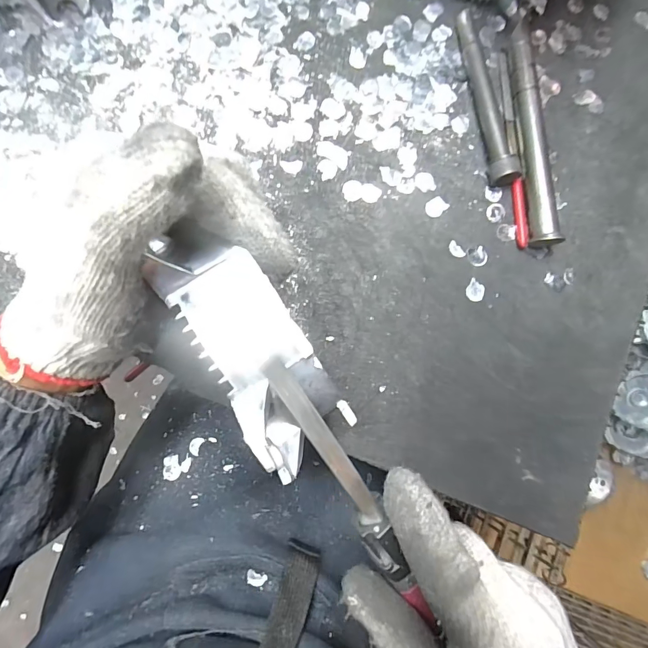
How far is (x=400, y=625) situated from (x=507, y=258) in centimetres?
26.6

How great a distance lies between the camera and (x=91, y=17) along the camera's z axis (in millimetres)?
317

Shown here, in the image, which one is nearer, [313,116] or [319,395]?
[319,395]

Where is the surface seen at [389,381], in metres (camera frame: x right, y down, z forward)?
(0.050, 0.043, 0.310)

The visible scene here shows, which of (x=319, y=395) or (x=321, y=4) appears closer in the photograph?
(x=319, y=395)

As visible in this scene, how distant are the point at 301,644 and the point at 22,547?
19.3cm

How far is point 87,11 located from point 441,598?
45.2cm

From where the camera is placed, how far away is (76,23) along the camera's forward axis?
315mm

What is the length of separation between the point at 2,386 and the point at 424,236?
0.937 ft

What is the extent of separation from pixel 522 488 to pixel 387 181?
10.24 inches

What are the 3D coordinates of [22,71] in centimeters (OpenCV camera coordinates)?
(-22.6, -18.9, 30.6)

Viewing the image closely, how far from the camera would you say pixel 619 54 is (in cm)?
37.5

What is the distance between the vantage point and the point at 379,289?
318 millimetres

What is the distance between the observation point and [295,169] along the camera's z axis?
1.055 ft

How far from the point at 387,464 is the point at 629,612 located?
1144mm

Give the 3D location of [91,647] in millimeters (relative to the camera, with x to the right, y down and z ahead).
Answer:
(-164, 228, 288)

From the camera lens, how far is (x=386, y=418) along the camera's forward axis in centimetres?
30.6

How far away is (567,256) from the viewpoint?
34.0 cm

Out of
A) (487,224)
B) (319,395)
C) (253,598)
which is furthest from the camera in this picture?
(487,224)

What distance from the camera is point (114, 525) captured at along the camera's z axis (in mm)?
336

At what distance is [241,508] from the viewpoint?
31.7 cm

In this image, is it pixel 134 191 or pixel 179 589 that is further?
pixel 179 589

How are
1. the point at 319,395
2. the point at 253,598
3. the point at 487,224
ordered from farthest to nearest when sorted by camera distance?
the point at 487,224, the point at 253,598, the point at 319,395
